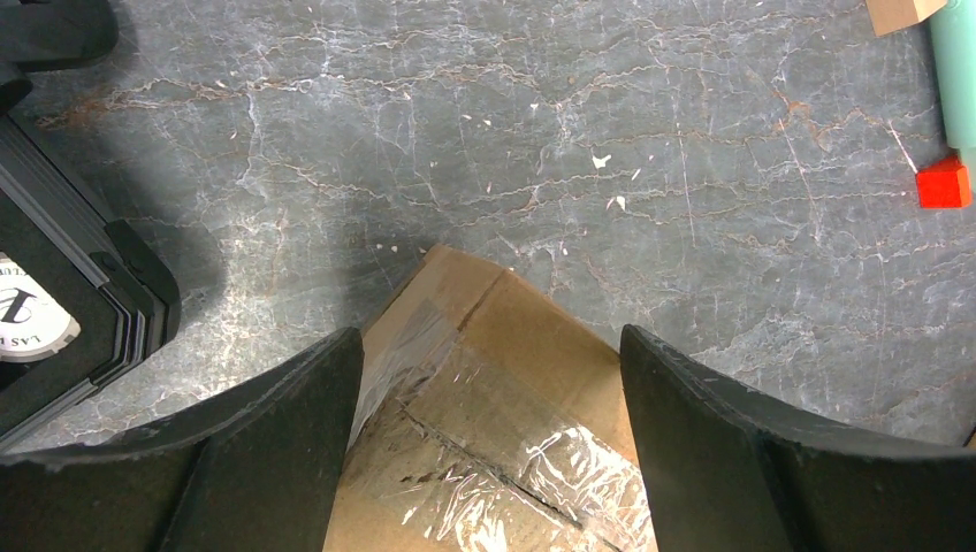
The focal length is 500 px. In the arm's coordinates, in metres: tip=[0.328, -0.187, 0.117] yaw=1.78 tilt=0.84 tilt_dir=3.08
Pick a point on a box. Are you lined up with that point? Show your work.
Box: pixel (493, 457)
Where the gripper would land if lowered vertically: (489, 339)
Error right in the image ~ -0.003 m
Error up in the image ~ -0.031 m
Image right, in the arm's axes = (cos(yaw), sin(yaw)) = (cos(1.78), sin(1.78)) = (-0.208, 0.978)
Image up, in the arm's axes = (-sin(yaw), cos(yaw)) = (-0.978, -0.208)
Move = error right * image right + error up * image up = -0.003 * (-0.208, 0.978) + (-0.031) * (-0.978, -0.208) = (0.031, 0.004) m
Target = tip + move = (0.328, -0.187) + (0.031, 0.004) = (0.359, -0.183) m
Distance to move = sqrt(0.031**2 + 0.004**2) = 0.031 m
Lined up (within 0.02 m)? 0.031 >= 0.02, so no
